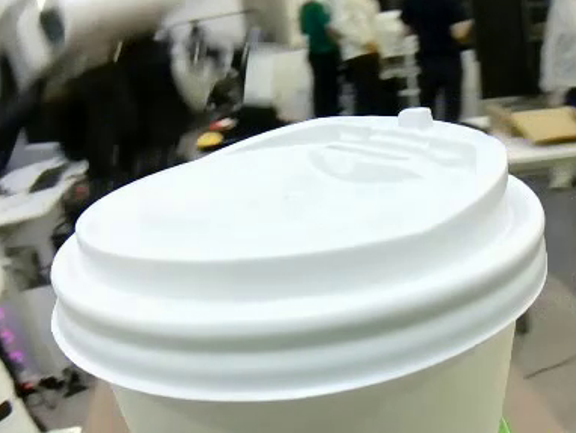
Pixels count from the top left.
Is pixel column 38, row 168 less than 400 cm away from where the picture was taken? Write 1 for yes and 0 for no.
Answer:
1
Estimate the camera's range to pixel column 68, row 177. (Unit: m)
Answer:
2.546 m
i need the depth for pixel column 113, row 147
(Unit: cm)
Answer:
29.2 cm
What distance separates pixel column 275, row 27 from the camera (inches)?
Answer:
239.3 in
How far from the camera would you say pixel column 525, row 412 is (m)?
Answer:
0.598 m
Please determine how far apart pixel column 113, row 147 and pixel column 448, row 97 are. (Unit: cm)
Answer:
400.7 cm
